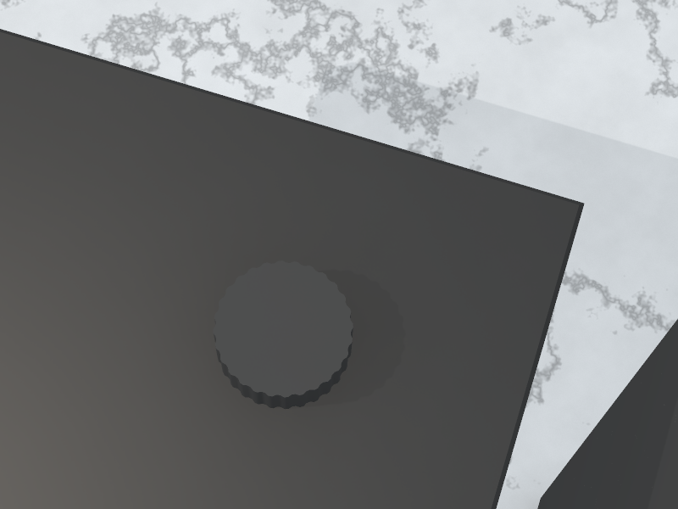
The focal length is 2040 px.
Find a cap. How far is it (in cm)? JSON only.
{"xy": [283, 334], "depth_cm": 79.6}
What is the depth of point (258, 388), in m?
0.790
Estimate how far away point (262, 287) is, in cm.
80.1
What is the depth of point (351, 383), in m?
0.816
